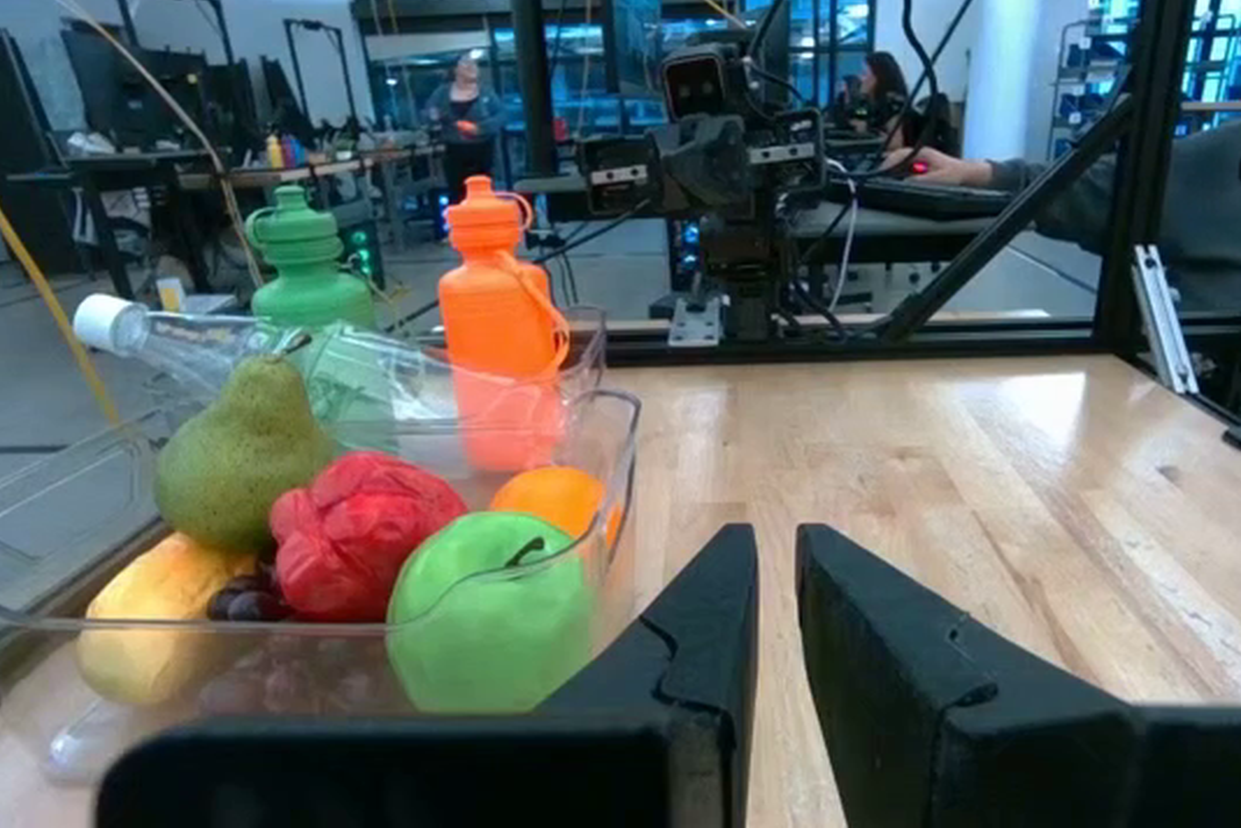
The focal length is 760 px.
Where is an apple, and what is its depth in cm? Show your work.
Position in the image: (491, 633)
Edge pixels: (389, 612), (591, 612)
Size in the image = 591 - 389 = 202 px
Actual size ≈ 7.2 cm
Distance = focal length × actual size / size in the image = 760 × 7.2 / 202 = 27.1 cm
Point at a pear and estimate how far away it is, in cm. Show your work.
Position in the image: (252, 447)
Edge pixels: (185, 534), (306, 392)
Size in the image = √((306 - 185)² + (534 - 392)²) = 187 px
Actual size ≈ 8.0 cm
Distance = focal length × actual size / size in the image = 760 × 8.0 / 187 = 32.5 cm
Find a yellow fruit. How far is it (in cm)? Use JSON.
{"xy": [138, 661], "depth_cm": 27.9}
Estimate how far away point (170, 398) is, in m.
0.440
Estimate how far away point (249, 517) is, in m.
0.335
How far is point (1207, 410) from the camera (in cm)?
61.0
